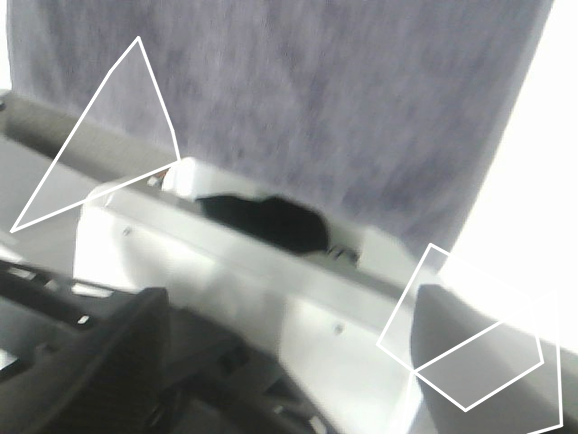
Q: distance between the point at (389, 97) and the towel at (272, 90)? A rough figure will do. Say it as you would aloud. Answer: Six centimetres
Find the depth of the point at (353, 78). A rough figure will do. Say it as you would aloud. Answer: Twenty-three centimetres
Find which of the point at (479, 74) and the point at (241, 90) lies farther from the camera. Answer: The point at (241, 90)
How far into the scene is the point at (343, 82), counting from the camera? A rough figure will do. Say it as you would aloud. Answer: Twenty-three centimetres
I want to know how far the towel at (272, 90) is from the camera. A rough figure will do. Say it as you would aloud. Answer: Twenty-five centimetres
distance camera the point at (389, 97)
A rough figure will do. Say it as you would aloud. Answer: Twenty-three centimetres
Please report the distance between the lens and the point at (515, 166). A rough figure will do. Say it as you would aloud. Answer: Twenty-two centimetres
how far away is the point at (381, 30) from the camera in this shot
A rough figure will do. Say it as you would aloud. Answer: Twenty-two centimetres
